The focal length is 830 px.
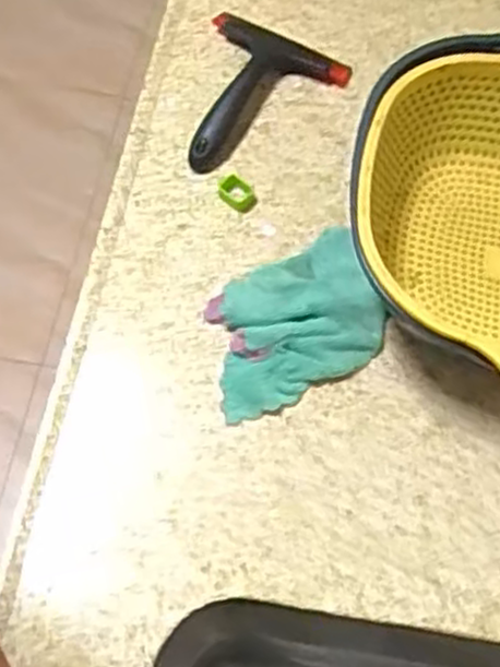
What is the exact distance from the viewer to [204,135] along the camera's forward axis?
69.5 centimetres

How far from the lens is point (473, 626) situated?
56.5 centimetres

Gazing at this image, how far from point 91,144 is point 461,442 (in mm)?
1182

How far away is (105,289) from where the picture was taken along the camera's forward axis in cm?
66.0

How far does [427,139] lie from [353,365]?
199 mm

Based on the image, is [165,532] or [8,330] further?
[8,330]

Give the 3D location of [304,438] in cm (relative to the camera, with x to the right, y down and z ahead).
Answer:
(4.0, 7.6, 61.5)

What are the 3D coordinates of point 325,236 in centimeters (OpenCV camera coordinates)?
(6.2, -8.0, 67.4)

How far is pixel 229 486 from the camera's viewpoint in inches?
23.63

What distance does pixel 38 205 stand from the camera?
62.23 inches

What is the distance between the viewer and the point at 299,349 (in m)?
0.626

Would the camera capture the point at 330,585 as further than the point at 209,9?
No

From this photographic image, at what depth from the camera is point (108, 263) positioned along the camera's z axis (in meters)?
0.668

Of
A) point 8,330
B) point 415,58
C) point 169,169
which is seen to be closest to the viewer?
point 415,58

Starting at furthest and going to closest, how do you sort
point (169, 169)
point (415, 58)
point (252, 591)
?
point (169, 169) → point (415, 58) → point (252, 591)

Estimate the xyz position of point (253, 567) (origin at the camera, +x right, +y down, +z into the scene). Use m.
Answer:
(0.003, 0.157, 0.577)

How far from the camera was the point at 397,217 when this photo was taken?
0.665m

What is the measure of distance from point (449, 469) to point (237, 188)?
0.284m

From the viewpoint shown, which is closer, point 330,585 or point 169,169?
point 330,585

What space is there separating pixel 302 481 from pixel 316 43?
0.411m

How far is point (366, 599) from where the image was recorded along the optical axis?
57.0cm

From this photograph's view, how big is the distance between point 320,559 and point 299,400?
114 mm

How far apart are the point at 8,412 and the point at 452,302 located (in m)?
0.919
